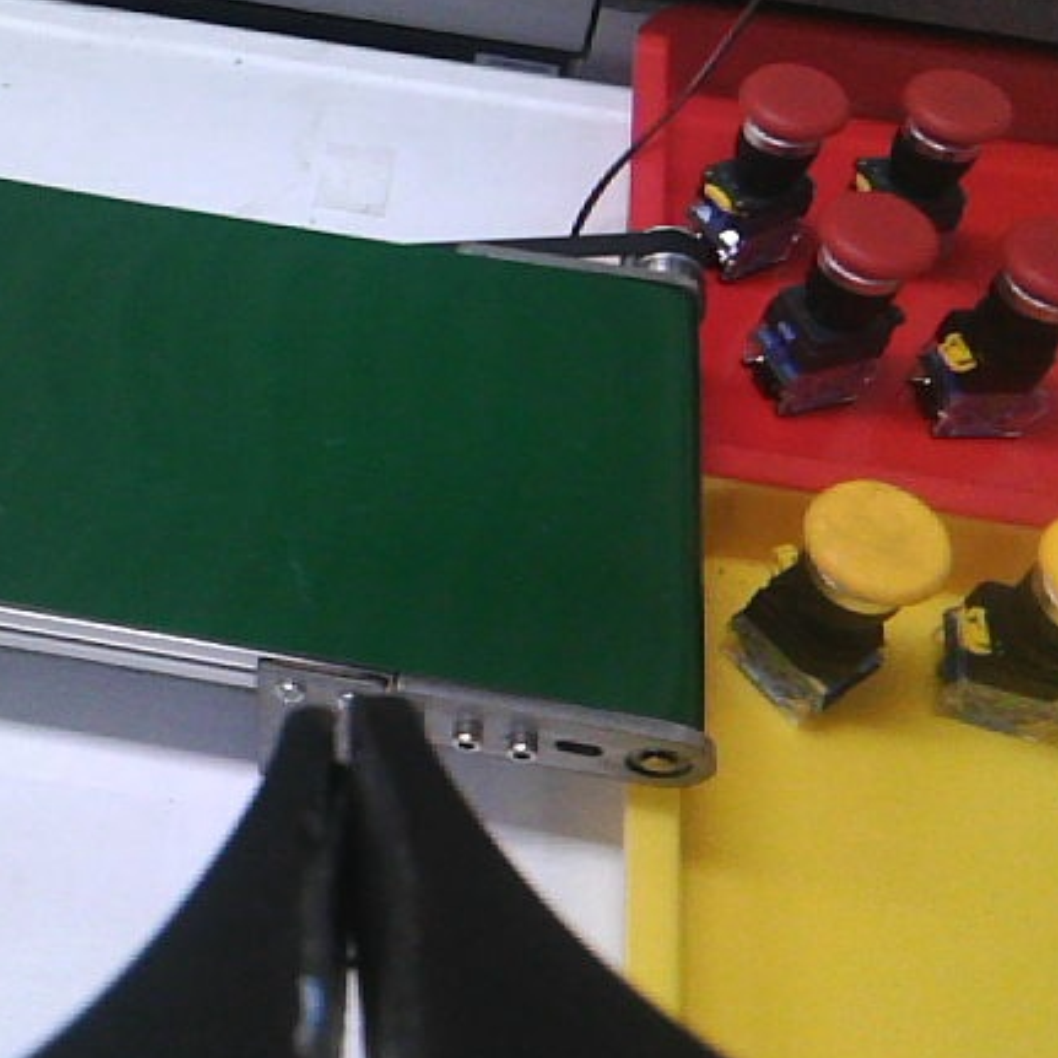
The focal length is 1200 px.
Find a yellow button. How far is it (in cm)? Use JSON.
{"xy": [877, 546], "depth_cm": 31.5}
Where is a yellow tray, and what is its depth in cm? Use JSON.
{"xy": [889, 899], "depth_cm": 33.4}
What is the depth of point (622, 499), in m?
0.33
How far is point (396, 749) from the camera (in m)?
0.10
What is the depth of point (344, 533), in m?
0.32
